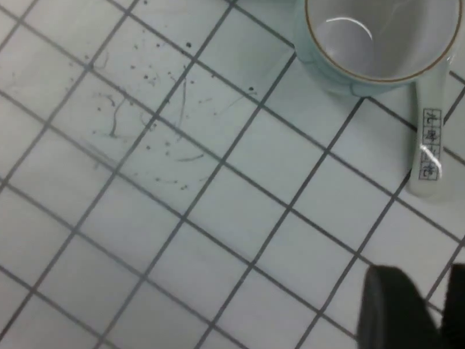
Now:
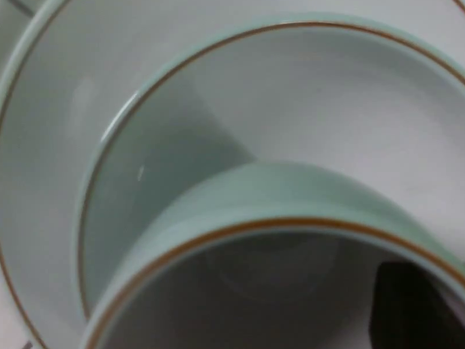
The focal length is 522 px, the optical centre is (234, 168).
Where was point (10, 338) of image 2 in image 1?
out of view
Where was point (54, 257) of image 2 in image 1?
out of view
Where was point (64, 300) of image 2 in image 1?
out of view
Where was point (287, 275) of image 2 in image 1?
out of view
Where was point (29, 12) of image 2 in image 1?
out of view
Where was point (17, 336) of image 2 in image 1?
out of view
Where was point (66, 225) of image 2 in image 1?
out of view
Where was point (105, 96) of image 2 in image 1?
out of view
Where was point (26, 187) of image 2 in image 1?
out of view
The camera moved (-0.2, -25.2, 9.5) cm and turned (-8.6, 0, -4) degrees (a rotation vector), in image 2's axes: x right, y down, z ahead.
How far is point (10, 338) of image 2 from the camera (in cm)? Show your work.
Same point in image 1: out of view, so can't triangulate
Estimated depth ≈ 19.2 cm
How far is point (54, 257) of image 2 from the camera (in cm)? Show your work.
Same point in image 1: out of view, so can't triangulate
Estimated depth ≈ 17.8 cm
